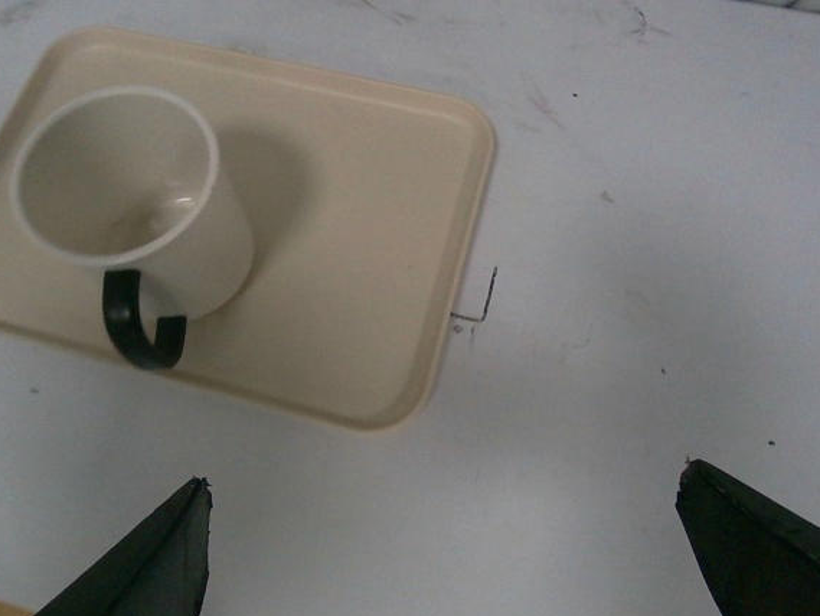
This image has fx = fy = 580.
If this image loads line by line from the bottom up, which of the mug or the handle appears on screen first?
A) the mug B) the handle
B)

Which way should the gripper drift, left or right, to bump into the mug?
A) right B) left
B)

With a dark bar growing down from the image's top, would the handle stay uncovered longer than the mug?
A) no B) yes
B)

Was the camera aimed too far right to have the handle centred?
A) yes B) no
A)

If the gripper visits the handle and then comes home, is the homeward part of the trip rightward as seen from the wrist camera?
A) no B) yes
B)

